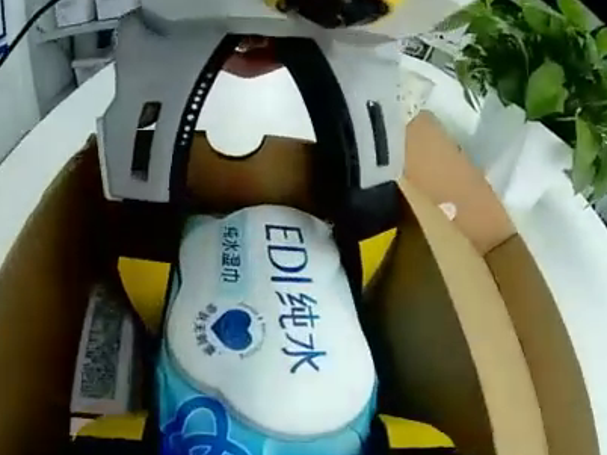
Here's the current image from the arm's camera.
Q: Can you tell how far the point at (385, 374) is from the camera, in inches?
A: 4.9 inches.
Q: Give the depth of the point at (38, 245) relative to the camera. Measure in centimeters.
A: 8.9 centimeters.
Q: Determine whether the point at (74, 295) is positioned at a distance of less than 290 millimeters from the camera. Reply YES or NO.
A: YES.
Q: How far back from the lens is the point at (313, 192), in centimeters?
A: 17.1 centimeters.
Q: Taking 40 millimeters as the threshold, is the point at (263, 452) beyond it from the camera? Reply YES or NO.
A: YES.
